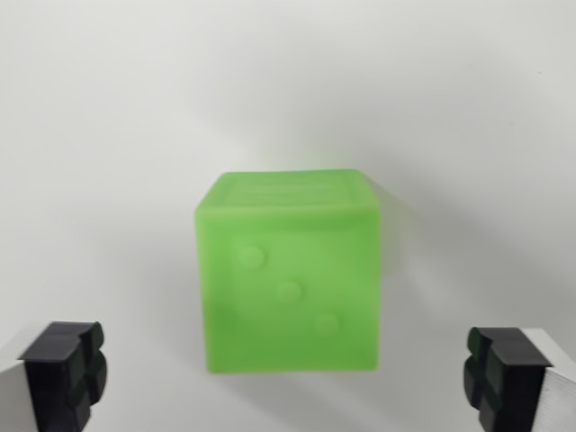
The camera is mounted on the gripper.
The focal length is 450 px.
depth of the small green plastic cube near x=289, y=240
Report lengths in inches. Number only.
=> 5.0
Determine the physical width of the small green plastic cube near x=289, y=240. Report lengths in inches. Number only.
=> 2.0
